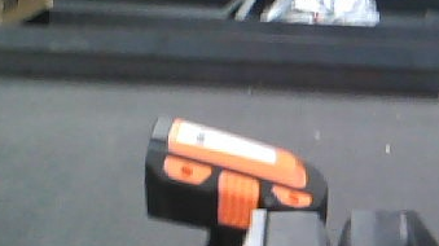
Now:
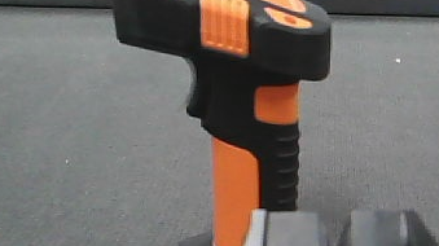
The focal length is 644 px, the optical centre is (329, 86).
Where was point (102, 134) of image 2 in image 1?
[114, 233]
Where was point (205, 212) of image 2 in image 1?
out of view
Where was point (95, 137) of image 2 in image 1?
[107, 237]
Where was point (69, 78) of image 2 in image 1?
[81, 165]
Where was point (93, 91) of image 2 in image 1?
[104, 181]
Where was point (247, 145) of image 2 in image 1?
out of view
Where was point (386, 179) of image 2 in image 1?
out of view
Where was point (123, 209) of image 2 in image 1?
out of view
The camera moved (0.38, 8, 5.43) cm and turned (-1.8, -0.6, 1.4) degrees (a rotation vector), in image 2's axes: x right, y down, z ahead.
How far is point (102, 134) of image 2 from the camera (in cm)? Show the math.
Match in image 1: (114, 233)
Lens distortion: small
Corrected for the turn = (114, 233) rotated by (1.8, 0.6, -1.4) degrees = (126, 216)
Disparity in y = 216 - 134 = 82 px
Pixels from centre = 216 - 86 = 130 px
Depth = (focal length * move down - pixels from centre * move ahead) / disparity = (644 * 8 - 130 * 5.43) / 82 = (5152 - 705.9) / 82 = 4446.1 / 82 = 54.2 cm
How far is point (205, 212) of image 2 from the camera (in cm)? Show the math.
Match in image 1: out of view, so can't triangulate
Depth: about 42.7 cm
